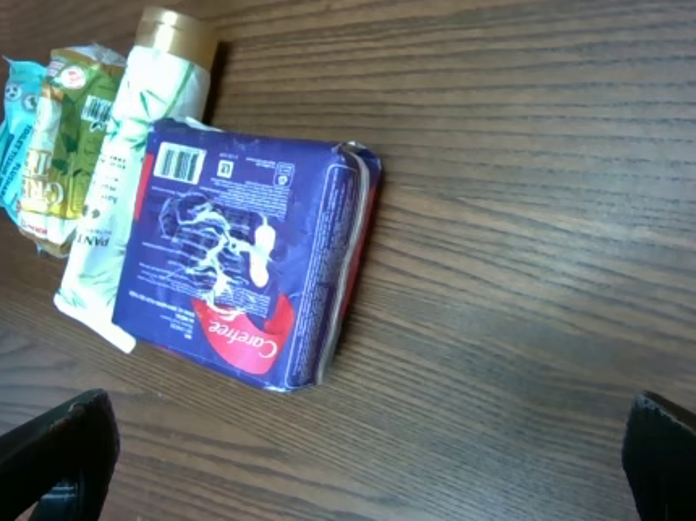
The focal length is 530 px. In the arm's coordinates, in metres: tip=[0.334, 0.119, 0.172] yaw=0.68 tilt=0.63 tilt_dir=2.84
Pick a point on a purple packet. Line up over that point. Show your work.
Purple packet: pixel (251, 203)
Where the gripper would land: (504, 326)
Gap right in the image ≈ -0.113 m
Gap up in the image ≈ 0.059 m
Image right, in the arm's axes = (cos(yaw), sin(yaw)) = (cos(0.68), sin(0.68)) = (0.778, 0.629)
Image up, in the arm's axes = (-sin(yaw), cos(yaw)) = (-0.629, 0.778)
Move = gap right × image right + gap up × image up = -0.113 × (0.778, 0.629) + 0.059 × (-0.629, 0.778) = (-0.125, -0.025) m
Target = tip + move = (0.334, 0.119) + (-0.125, -0.025) = (0.209, 0.094) m
Distance to move = √((-0.125)² + (-0.025)²) = 0.127 m
Lined up before moving (within 0.02 m)? 0.127 ≥ 0.02, so no
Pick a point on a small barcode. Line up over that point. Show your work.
Small barcode: pixel (180, 159)
Where the gripper would land: (504, 326)
Gap right in the image ≈ -0.158 m
Gap up in the image ≈ 0.084 m
Image right, in the arm's axes = (cos(yaw), sin(yaw)) = (cos(0.68), sin(0.68)) = (0.778, 0.629)
Image up, in the arm's axes = (-sin(yaw), cos(yaw)) = (-0.629, 0.778)
Move = gap right × image right + gap up × image up = -0.158 × (0.778, 0.629) + 0.084 × (-0.629, 0.778) = (-0.176, -0.034) m
Target = tip + move = (0.334, 0.119) + (-0.176, -0.034) = (0.158, 0.085) m
Distance to move = √((-0.176)² + (-0.034)²) = 0.179 m
Lined up before moving (within 0.02 m)? 0.179 ≥ 0.02, so no
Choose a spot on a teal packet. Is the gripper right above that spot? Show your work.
Teal packet: pixel (0, 170)
Where the gripper would land: (504, 326)
Gap right in the image ≈ -0.357 m
Gap up in the image ≈ 0.097 m
Image right, in the arm's axes = (cos(yaw), sin(yaw)) = (cos(0.68), sin(0.68)) = (0.778, 0.629)
Image up, in the arm's axes = (-sin(yaw), cos(yaw)) = (-0.629, 0.778)
Move = gap right × image right + gap up × image up = -0.357 × (0.778, 0.629) + 0.097 × (-0.629, 0.778) = (-0.339, -0.149) m
Target = tip + move = (0.334, 0.119) + (-0.339, -0.149) = (-0.005, -0.030) m
Distance to move = √((-0.339)² + (-0.149)²) = 0.370 m
Lined up (within 0.02 m)? 0.370 ≥ 0.02, so no
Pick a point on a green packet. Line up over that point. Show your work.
Green packet: pixel (86, 68)
Where the gripper would land: (504, 326)
Gap right in the image ≈ -0.247 m
Gap up in the image ≈ 0.151 m
Image right, in the arm's axes = (cos(yaw), sin(yaw)) = (cos(0.68), sin(0.68)) = (0.778, 0.629)
Image up, in the arm's axes = (-sin(yaw), cos(yaw)) = (-0.629, 0.778)
Move = gap right × image right + gap up × image up = -0.247 × (0.778, 0.629) + 0.151 × (-0.629, 0.778) = (-0.287, -0.038) m
Target = tip + move = (0.334, 0.119) + (-0.287, -0.038) = (0.047, 0.081) m
Distance to move = √((-0.287)² + (-0.038)²) = 0.290 m
Lined up before moving (within 0.02 m)? 0.290 ≥ 0.02, so no
